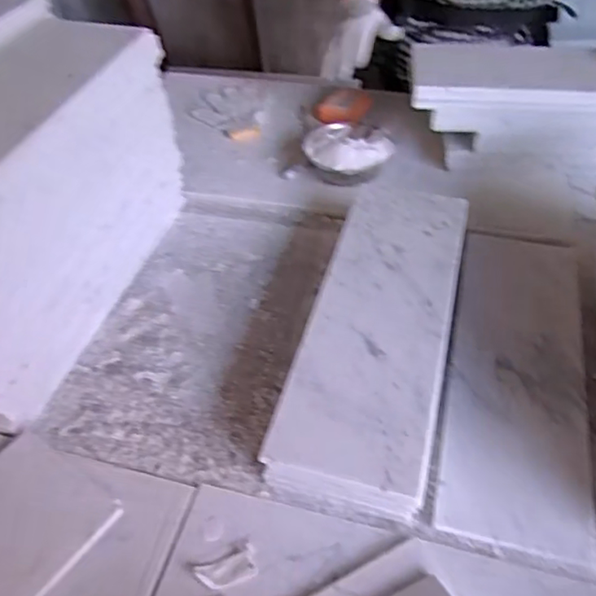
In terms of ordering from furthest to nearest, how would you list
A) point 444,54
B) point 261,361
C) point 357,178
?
point 444,54 > point 357,178 > point 261,361

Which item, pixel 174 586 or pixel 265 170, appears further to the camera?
pixel 265 170

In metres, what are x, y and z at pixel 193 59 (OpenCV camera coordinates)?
(-0.391, -0.893, 2.185)

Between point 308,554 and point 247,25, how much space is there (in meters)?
1.93

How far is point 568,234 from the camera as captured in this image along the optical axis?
0.89m

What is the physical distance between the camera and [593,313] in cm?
78.1

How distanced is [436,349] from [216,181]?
0.53 m

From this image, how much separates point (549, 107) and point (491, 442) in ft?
1.83

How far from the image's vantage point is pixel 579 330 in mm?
745

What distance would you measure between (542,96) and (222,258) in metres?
0.55

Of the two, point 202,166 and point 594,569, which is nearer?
point 594,569

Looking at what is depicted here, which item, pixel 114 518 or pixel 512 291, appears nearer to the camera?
pixel 114 518

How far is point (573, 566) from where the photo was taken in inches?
21.61

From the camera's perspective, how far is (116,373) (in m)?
0.73

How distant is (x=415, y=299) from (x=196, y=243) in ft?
1.20

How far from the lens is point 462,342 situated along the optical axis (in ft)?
2.42

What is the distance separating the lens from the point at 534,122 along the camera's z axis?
0.93m

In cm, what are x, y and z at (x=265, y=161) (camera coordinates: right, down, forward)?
(-5.7, -24.1, 103.3)

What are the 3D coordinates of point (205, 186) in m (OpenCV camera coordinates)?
(-0.158, -0.192, 1.002)

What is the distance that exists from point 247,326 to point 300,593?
13.65 inches

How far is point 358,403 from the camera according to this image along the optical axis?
1.969ft

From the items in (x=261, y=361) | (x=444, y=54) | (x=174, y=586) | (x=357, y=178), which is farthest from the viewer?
(x=444, y=54)

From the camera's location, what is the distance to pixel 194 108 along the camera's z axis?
3.730 feet
